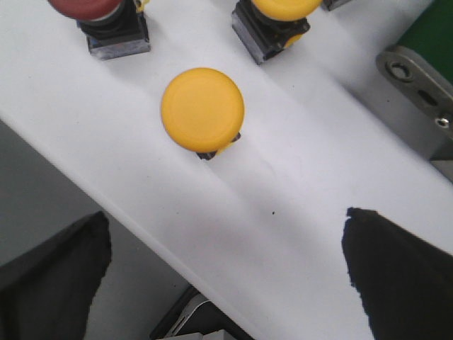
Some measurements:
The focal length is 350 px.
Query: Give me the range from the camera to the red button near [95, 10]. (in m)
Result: Around 0.156 metres.
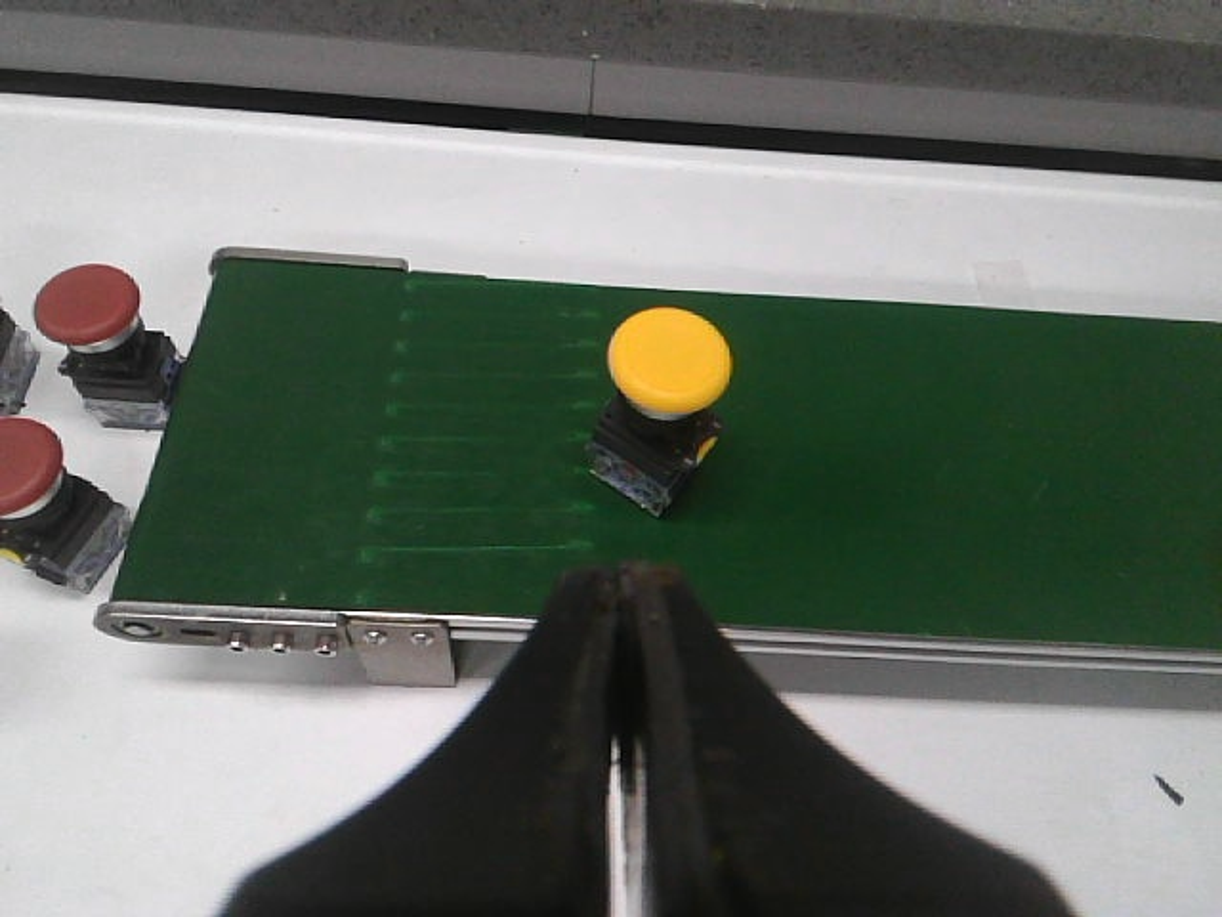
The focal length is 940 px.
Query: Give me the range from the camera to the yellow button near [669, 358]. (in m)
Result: Around 0.285 metres.
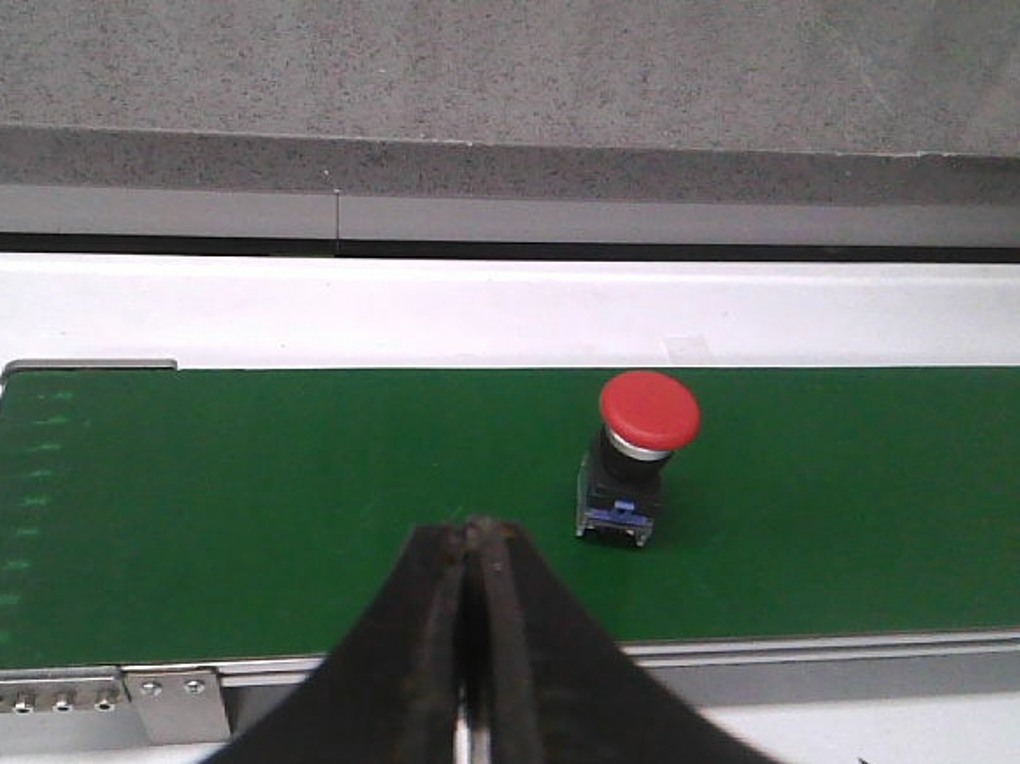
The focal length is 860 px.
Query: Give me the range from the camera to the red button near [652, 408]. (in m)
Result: Around 0.340 metres.
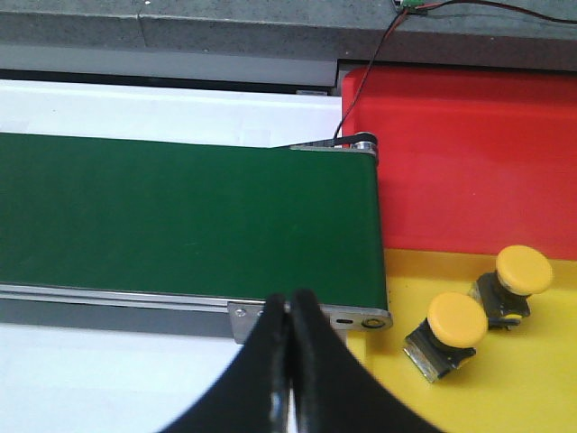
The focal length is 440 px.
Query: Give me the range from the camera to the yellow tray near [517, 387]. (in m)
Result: Around 0.337 metres.
